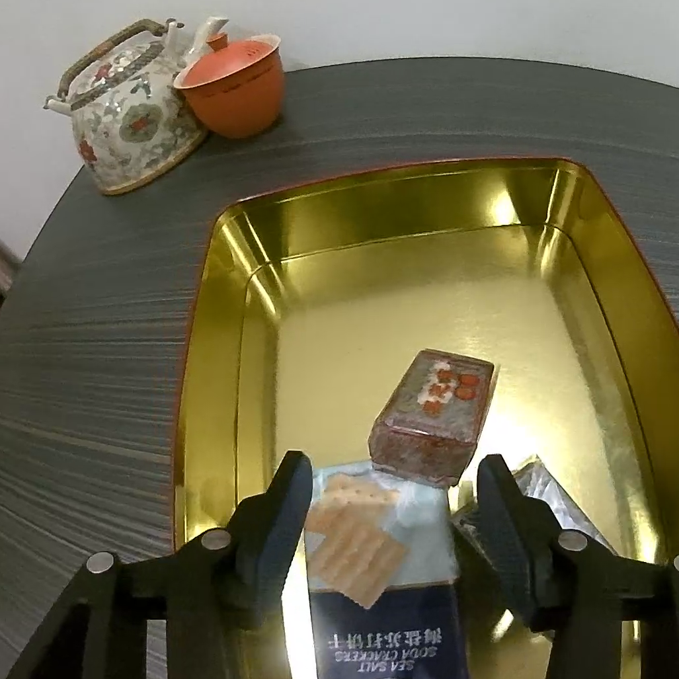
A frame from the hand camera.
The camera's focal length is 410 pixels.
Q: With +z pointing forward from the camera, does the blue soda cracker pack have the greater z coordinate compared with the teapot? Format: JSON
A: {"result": "no"}
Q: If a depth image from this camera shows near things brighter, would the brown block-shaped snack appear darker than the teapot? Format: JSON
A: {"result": "no"}
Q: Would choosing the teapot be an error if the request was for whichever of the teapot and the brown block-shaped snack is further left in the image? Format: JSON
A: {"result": "no"}
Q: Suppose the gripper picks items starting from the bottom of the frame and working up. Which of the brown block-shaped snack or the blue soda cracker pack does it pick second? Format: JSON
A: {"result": "the brown block-shaped snack"}
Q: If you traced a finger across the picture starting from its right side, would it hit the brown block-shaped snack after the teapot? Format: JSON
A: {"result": "no"}
